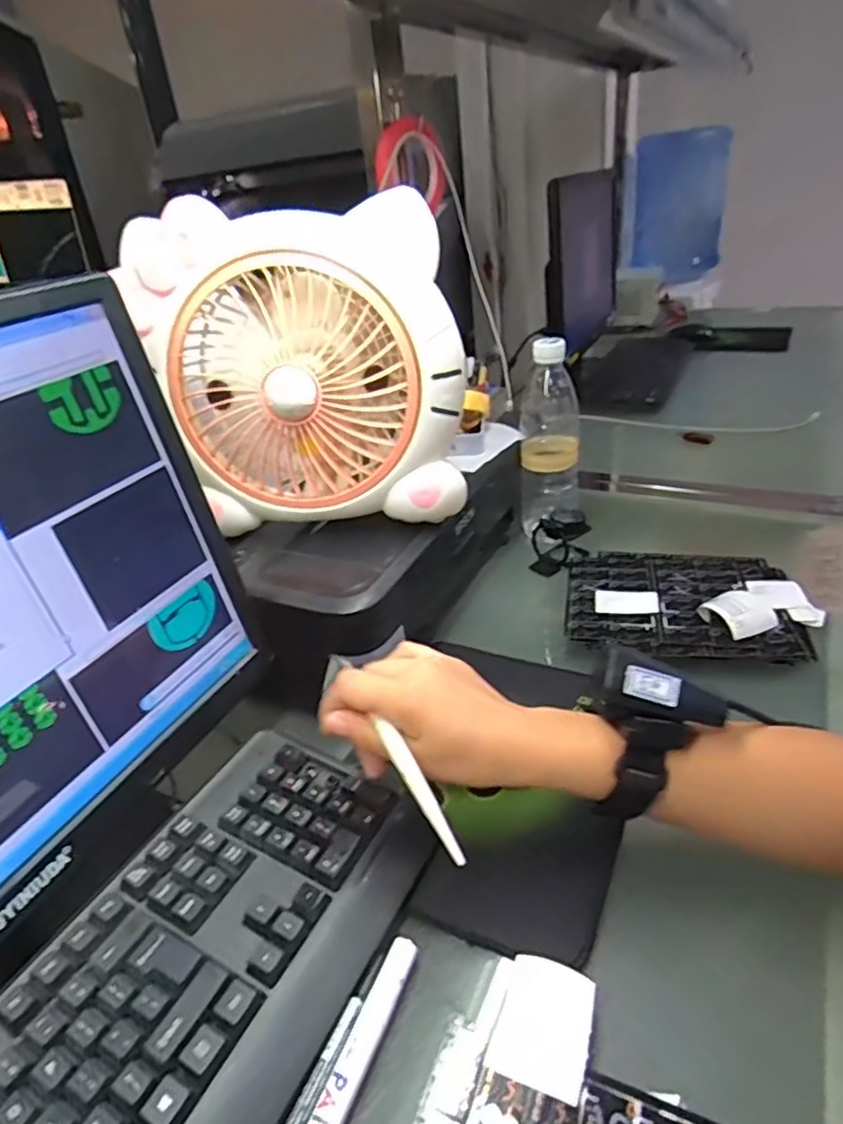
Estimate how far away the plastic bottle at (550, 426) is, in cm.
74.3
